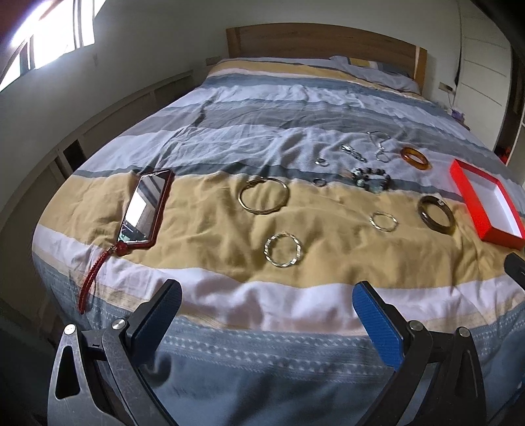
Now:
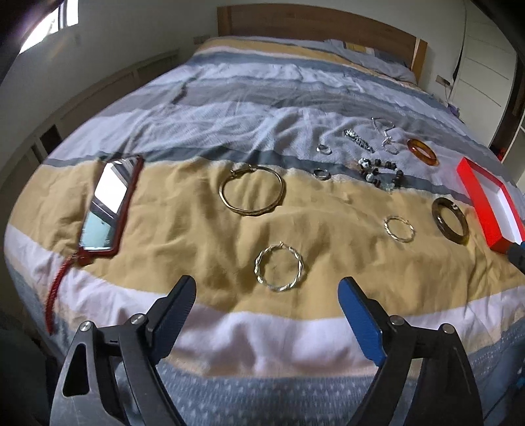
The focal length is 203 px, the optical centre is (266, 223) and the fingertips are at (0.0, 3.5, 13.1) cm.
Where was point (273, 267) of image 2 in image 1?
[278, 249]
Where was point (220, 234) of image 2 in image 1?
[238, 226]
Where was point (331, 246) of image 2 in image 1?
[323, 234]
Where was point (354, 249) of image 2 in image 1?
[342, 236]
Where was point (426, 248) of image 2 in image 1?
[407, 235]
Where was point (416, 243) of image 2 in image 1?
[397, 232]
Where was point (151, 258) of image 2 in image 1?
[184, 245]
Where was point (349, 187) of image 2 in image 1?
[341, 191]
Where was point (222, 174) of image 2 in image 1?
[240, 184]
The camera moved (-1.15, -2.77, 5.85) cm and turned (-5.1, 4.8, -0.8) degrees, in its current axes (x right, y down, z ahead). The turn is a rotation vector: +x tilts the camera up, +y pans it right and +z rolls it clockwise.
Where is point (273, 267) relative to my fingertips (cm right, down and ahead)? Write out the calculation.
Same point in image 1: (278, 249)
Lens distortion: small
Corrected for the turn = (278, 249) rotated by (5.1, -4.8, 0.8) degrees = (261, 231)
Disparity in y = 231 - 267 = -36 px
Pixels from centre = 231 - 223 = 8 px
Depth = (focal length · move down - pixels from centre · move ahead) / disparity = (203 · (-2.77) - 8 · 5.85) / (-36) = (-562.31 - 46.8) / (-36) = -609.11 / (-36) = 16.9 cm
Right of the camera = (x - centre x) · depth / focal length = (273 - 266) · 16.9 / 203 = 0.6 cm
Down from the camera = (y - centre y) · depth / focal length = (267 - 223) · 16.9 / 203 = 3.7 cm
From the fingertips = (right, down, depth) - fingertips = (0.6, 3.7, 16.9) - (0.0, 3.5, 13.1) = (0.6, 0.2, 3.8) cm
Would closing now pinch that exact spot? no
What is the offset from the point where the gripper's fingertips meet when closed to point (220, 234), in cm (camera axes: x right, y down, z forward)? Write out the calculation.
Same point in image 1: (238, 226)
Lens distortion: small
Corrected for the turn = (238, 226) rotated by (5.1, -4.8, 0.8) degrees = (220, 207)
Disparity in y = 207 - 234 = -27 px
Pixels from centre = 207 - 223 = -16 px
Depth = (focal length · move down - pixels from centre · move ahead) / disparity = (203 · (-2.77) - (-16) · 5.85) / (-27) = (-562.31 - (-93.6)) / (-27) = -468.71 / (-27) = 17.4 cm
Right of the camera ≈ -4.1 cm
Down from the camera ≈ 0.9 cm
From the fingertips = (right, down, depth) - fingertips = (-4.1, 0.9, 17.4) - (0.0, 3.5, 13.1) = (-4.1, -2.6, 4.3) cm
Would closing now pinch that exact spot? no
